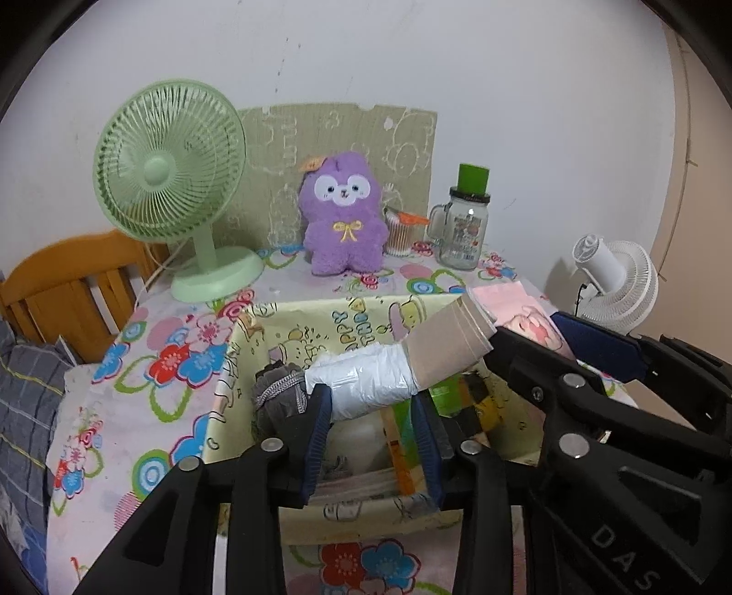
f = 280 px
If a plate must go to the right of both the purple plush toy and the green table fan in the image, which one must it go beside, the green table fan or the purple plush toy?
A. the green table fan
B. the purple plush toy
B. the purple plush toy

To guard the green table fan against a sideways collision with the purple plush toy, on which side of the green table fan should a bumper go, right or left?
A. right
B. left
A. right

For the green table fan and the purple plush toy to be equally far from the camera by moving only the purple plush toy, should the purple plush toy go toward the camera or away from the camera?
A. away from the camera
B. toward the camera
B. toward the camera

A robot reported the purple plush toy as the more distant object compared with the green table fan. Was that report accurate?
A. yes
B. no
A. yes

